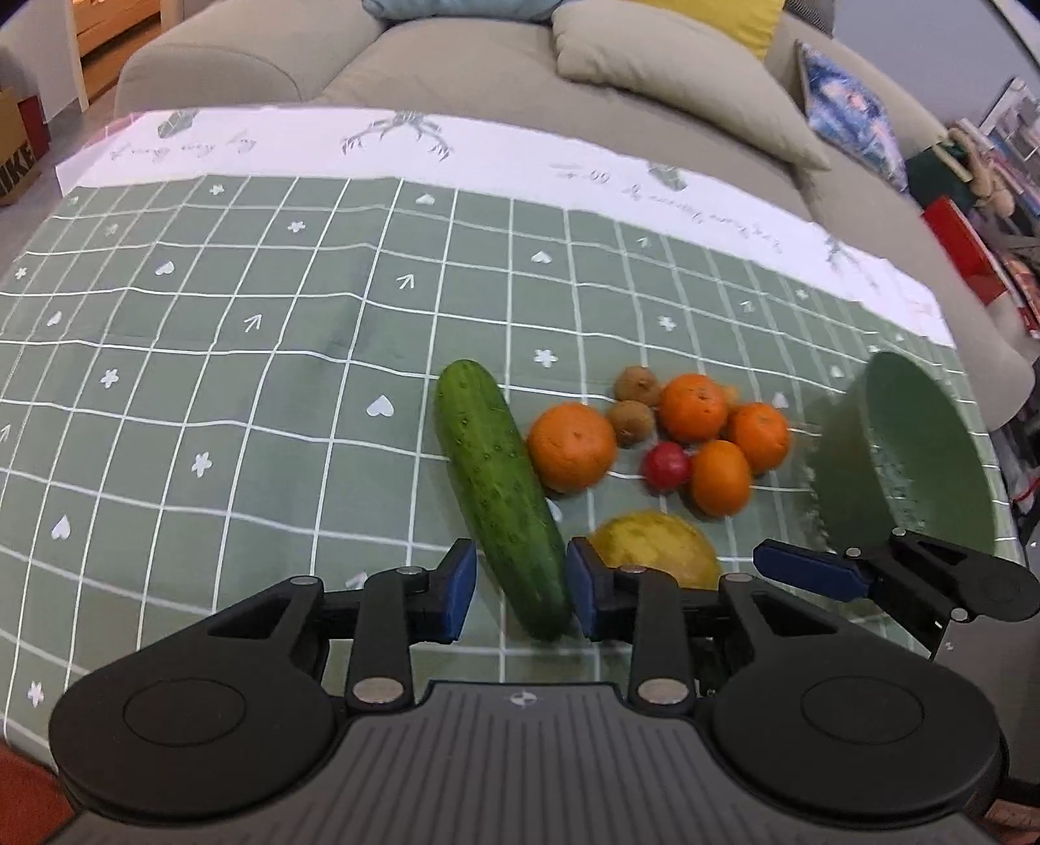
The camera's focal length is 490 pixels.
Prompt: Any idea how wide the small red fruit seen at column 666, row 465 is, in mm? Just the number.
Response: 27

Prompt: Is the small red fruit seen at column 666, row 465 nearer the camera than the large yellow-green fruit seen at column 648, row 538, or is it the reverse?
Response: large yellow-green fruit

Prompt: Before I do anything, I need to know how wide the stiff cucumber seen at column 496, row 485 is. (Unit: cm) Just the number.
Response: 3.8

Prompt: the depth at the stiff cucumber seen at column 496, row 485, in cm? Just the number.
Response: 21.7

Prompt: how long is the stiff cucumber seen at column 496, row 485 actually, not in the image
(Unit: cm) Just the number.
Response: 14.5

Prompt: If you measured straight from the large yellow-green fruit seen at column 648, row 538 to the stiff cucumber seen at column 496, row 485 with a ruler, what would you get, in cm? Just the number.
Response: 7.1

